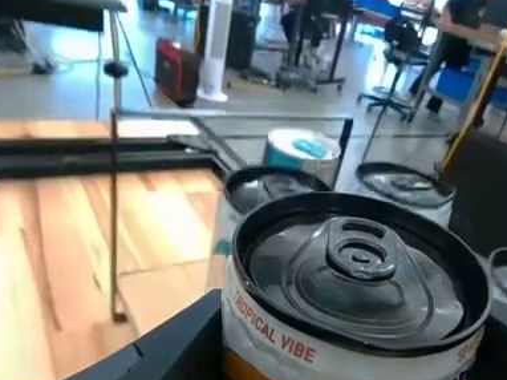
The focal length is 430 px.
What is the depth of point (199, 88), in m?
3.498
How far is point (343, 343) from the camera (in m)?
0.073
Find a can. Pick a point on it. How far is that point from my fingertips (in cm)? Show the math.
Where the fingertips would meet: at (349, 305), depth ≈ 10.9 cm
Can: at (356, 294), depth ≈ 8.3 cm
Forward = object depth - fingertip depth = 8.3 - 10.9 = -2.6 cm
Right of the fingertips ≈ -0.1 cm
Down from the fingertips ≈ -0.6 cm
Distance = √(forward² + right² + down²) = √((-2.6)² + (-0.1)² + (-0.6)²) = 2.7 cm
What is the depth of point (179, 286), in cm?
35.0
